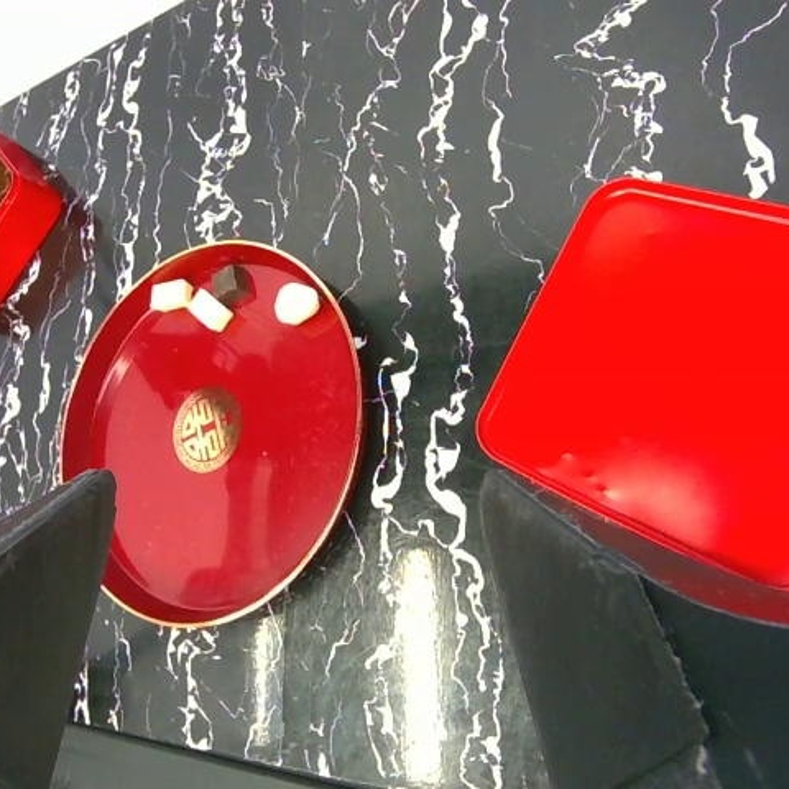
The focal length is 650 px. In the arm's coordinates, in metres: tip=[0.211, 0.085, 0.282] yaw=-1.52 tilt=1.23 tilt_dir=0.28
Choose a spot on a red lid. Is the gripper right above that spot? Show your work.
Red lid: pixel (655, 395)
Going straight down, the gripper lands at: (552, 547)
Gap right in the image ≈ 0.064 m
Gap up in the image ≈ 0.080 m
Image right, in the arm's axes = (cos(yaw), sin(yaw)) = (cos(-1.52), sin(-1.52)) = (0.051, -0.999)
Image up, in the arm's axes = (-sin(yaw), cos(yaw)) = (0.999, 0.051)
Move = gap right · image right + gap up · image up = 0.064 · (0.051, -0.999) + 0.080 · (0.999, 0.051) = (0.083, -0.060) m
New position = tip + move = (0.211, 0.085) + (0.083, -0.060) = (0.294, 0.025) m
Distance to move = √(0.083² + (-0.060)²) = 0.102 m
Lined up (within 0.02 m)? 0.102 ≥ 0.02, so no
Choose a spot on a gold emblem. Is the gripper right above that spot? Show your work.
Gold emblem: pixel (206, 431)
Going straight down, the gripper lands at: (552, 547)
Gap right in the image ≈ -0.255 m
Gap up in the image ≈ 0.101 m
Image right, in the arm's axes = (cos(yaw), sin(yaw)) = (cos(-1.52), sin(-1.52)) = (0.051, -0.999)
Image up, in the arm's axes = (-sin(yaw), cos(yaw)) = (0.999, 0.051)
Move = gap right · image right + gap up · image up = -0.255 · (0.051, -0.999) + 0.101 · (0.999, 0.051) = (0.088, 0.260) m
New position = tip + move = (0.211, 0.085) + (0.088, 0.260) = (0.299, 0.345) m
Distance to move = √(0.088² + 0.260²) = 0.274 m
Lined up (within 0.02 m)? 0.274 ≥ 0.02, so no
